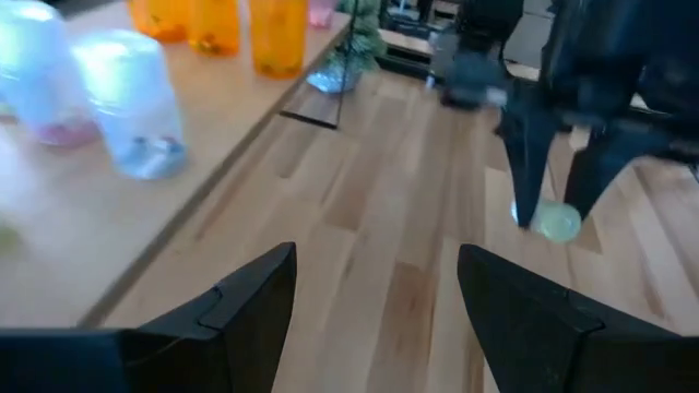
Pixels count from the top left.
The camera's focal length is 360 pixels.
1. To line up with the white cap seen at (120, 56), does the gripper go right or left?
Left.
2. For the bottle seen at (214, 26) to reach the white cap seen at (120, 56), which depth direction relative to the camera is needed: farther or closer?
Closer.
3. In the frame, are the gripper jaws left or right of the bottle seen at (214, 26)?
Right.
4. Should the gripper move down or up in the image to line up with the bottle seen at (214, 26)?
Up.
